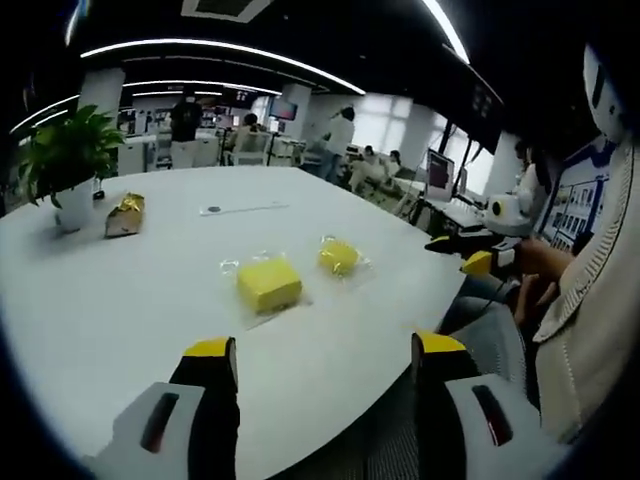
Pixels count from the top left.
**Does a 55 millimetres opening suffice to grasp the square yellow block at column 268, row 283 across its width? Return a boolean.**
false

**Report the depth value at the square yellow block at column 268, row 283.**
306 millimetres

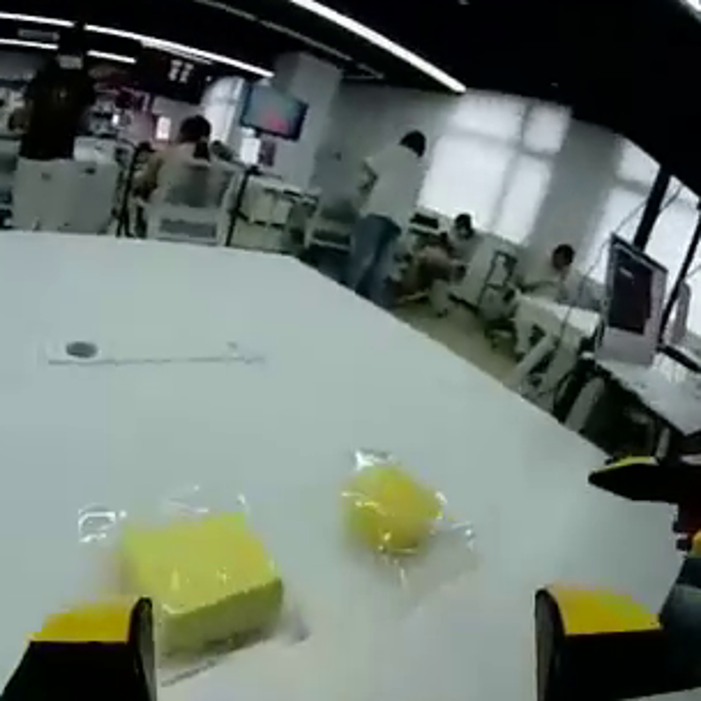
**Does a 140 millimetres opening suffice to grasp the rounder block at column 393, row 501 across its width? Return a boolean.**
true

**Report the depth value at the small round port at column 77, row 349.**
516 millimetres

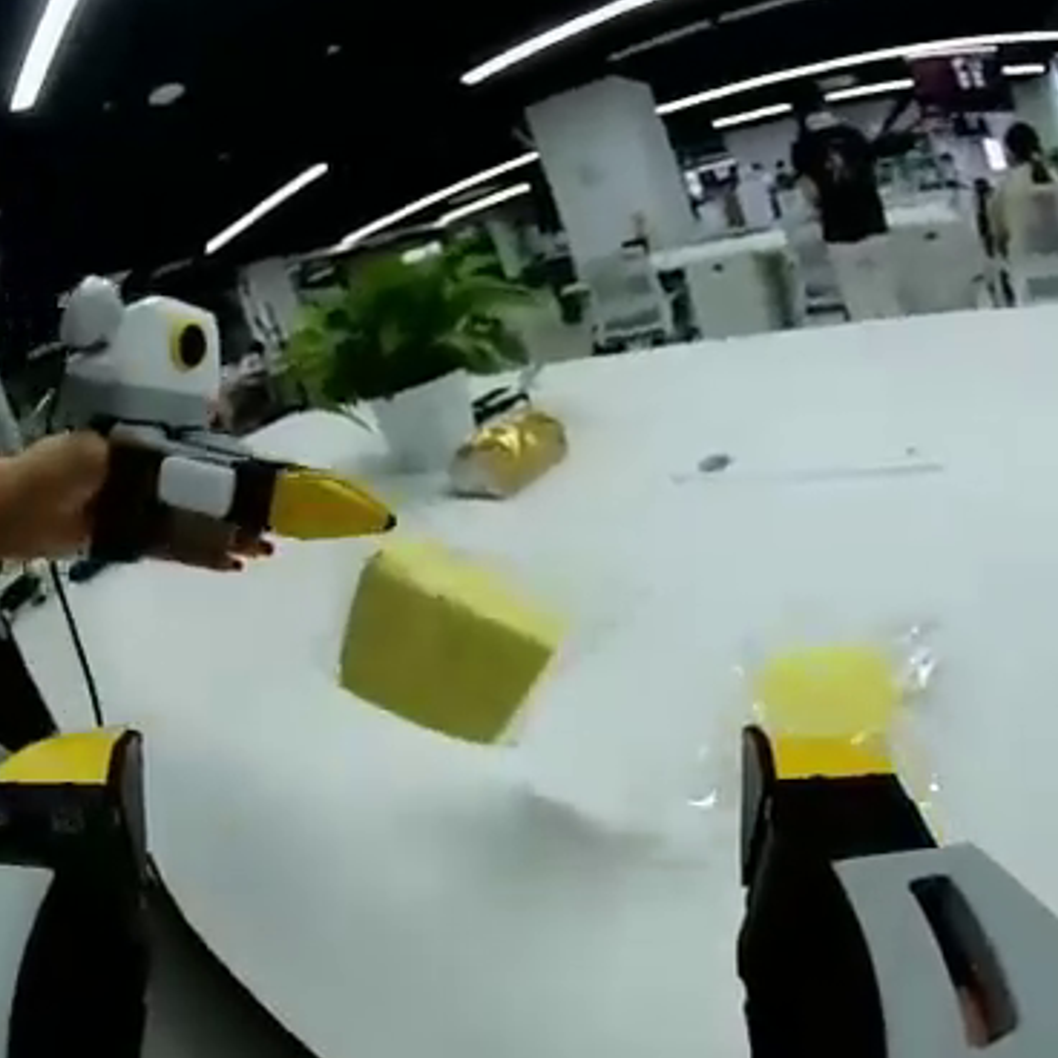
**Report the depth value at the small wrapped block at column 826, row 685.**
233 millimetres

